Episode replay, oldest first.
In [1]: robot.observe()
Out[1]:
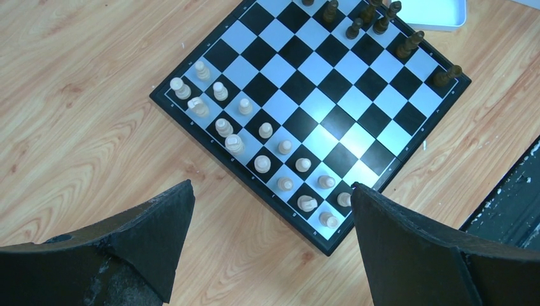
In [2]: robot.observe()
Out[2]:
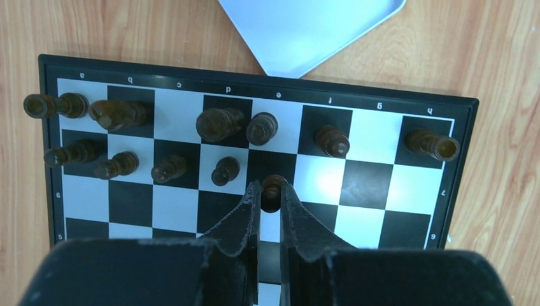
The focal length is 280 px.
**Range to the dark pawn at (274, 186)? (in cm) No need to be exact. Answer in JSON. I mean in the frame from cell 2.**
{"answer_cm": 14}

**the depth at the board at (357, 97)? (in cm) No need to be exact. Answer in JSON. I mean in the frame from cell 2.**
{"answer_cm": 17}

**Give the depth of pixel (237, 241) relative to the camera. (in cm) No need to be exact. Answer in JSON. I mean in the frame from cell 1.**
{"answer_cm": 33}

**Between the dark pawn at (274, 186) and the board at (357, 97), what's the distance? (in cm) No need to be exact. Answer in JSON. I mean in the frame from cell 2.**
{"answer_cm": 8}

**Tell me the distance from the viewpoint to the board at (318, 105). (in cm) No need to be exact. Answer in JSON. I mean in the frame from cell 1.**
{"answer_cm": 33}

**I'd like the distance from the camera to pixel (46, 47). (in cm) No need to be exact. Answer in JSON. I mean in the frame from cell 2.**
{"answer_cm": 19}

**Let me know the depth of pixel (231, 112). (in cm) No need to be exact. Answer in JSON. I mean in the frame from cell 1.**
{"answer_cm": 32}

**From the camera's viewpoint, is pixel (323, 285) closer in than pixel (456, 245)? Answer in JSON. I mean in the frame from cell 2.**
{"answer": true}

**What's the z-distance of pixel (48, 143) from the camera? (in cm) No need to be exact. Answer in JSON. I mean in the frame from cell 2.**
{"answer_cm": 18}

